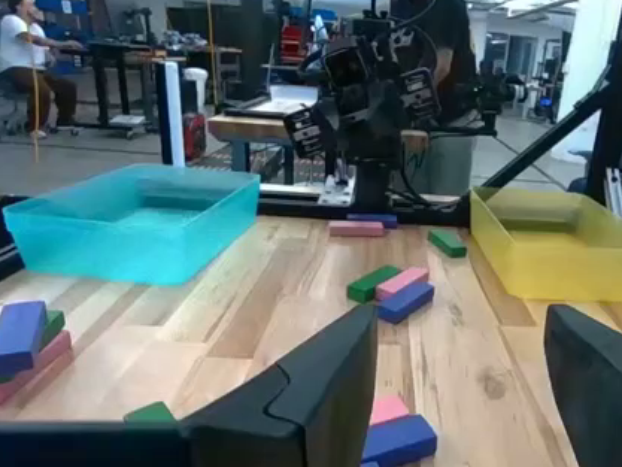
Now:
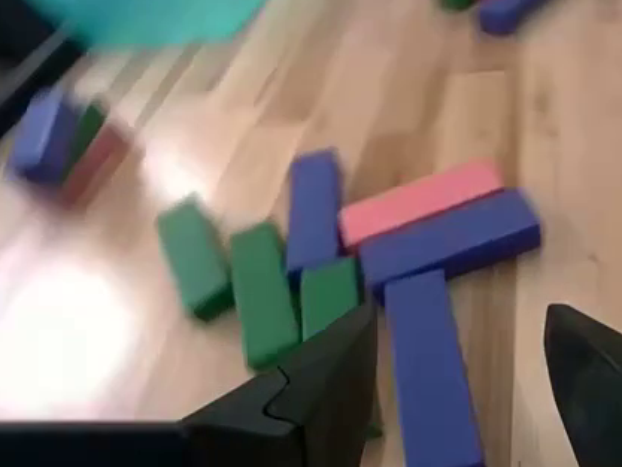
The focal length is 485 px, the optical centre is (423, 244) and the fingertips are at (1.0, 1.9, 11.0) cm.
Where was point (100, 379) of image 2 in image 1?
out of view
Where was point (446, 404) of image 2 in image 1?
out of view
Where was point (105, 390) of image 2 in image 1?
out of view
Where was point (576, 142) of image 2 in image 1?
[448, 393]
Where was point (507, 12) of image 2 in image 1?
[399, 310]
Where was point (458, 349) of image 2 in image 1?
out of view
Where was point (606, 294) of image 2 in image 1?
out of view
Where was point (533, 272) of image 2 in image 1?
out of view
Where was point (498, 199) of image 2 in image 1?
[409, 420]
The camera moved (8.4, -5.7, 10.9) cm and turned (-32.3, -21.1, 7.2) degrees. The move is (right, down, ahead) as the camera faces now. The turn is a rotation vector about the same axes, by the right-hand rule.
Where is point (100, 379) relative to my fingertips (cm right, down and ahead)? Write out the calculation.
Same point in image 1: out of view, so can't triangulate
Depth ≈ 21.7 cm
Right of the camera ≈ -14.7 cm
Down from the camera ≈ 6.1 cm
From the fingertips = (right, down, depth) - fingertips = (-14.7, 6.1, 21.7) - (1.0, 1.9, 11.0) = (-15.7, 4.2, 10.7) cm
Would the fingertips close on that exact spot? no
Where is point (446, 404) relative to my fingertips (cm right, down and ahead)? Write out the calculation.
Same point in image 1: out of view, so can't triangulate
Depth ≈ 16.3 cm
Right of the camera = (x - centre x) · depth / focal length = (446 - 423) · 16.3 / 485 = 0.8 cm
Down from the camera = (y - centre y) · depth / focal length = (404 - 244) · 16.3 / 485 = 5.4 cm
From the fingertips = (right, down, depth) - fingertips = (0.8, 5.4, 16.3) - (1.0, 1.9, 11.0) = (-0.2, 3.5, 5.3) cm
Would the fingertips close on that exact spot? no
